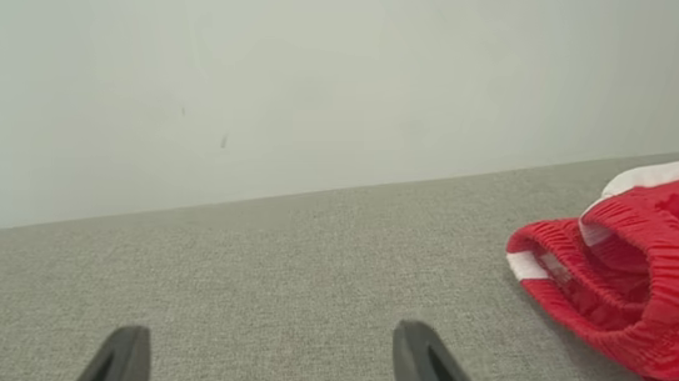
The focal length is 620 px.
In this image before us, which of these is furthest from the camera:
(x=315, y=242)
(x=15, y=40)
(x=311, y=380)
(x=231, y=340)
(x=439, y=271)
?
(x=15, y=40)

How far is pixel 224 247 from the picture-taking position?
1.179 feet

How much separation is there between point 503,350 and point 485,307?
30mm

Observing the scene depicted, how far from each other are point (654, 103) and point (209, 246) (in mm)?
438

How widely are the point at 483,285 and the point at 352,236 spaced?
0.289 feet

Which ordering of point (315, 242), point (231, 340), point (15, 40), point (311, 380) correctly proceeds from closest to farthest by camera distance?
point (311, 380) → point (231, 340) → point (315, 242) → point (15, 40)

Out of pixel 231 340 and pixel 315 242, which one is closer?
pixel 231 340

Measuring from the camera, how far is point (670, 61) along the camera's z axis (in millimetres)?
573

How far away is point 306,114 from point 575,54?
23.9 centimetres

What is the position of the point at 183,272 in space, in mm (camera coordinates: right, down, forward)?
(-86, 45, 330)

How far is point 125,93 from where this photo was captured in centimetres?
56.6

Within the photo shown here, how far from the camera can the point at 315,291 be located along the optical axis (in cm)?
30.1

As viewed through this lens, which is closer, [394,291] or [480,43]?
[394,291]

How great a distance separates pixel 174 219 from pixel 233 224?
52 millimetres

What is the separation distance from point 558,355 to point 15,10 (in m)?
0.521

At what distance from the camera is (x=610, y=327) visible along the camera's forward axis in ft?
0.798

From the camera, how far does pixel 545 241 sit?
27.6 centimetres

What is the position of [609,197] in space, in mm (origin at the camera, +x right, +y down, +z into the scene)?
(112, 4, 267)

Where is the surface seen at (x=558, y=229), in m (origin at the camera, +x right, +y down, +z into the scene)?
(0.097, 0.018, 0.281)

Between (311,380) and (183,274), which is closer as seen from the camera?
(311,380)

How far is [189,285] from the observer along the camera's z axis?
1.043 ft

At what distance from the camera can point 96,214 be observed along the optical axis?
23.96 inches

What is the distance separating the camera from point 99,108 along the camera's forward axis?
0.570m
